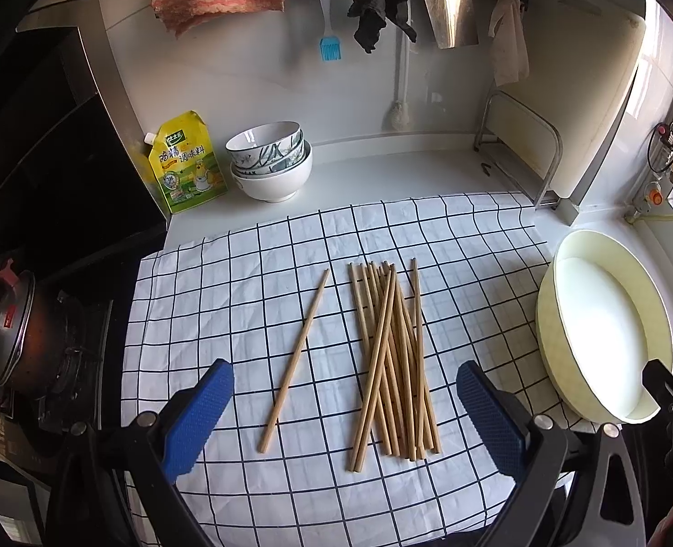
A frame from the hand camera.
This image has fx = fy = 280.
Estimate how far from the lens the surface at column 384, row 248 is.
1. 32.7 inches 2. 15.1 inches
2
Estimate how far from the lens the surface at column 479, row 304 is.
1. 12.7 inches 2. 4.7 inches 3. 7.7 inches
1
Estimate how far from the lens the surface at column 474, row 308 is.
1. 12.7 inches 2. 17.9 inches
1
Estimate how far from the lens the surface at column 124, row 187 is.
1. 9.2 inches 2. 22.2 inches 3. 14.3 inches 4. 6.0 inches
3
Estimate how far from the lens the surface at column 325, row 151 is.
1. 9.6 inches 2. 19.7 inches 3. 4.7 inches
2
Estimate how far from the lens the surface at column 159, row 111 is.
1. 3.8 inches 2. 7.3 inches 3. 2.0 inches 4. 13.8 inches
4
